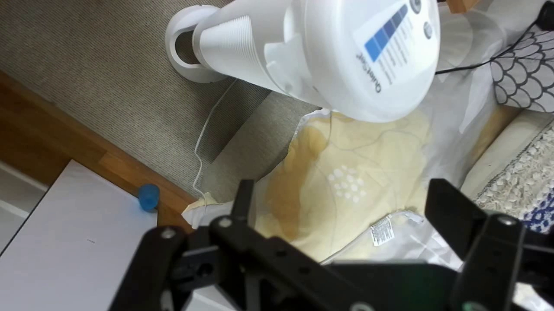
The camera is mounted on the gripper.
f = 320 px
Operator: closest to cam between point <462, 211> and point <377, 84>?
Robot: Point <462, 211>.
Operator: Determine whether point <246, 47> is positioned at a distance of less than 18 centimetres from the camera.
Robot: No.
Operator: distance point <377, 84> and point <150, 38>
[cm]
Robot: About 99.8 centimetres.
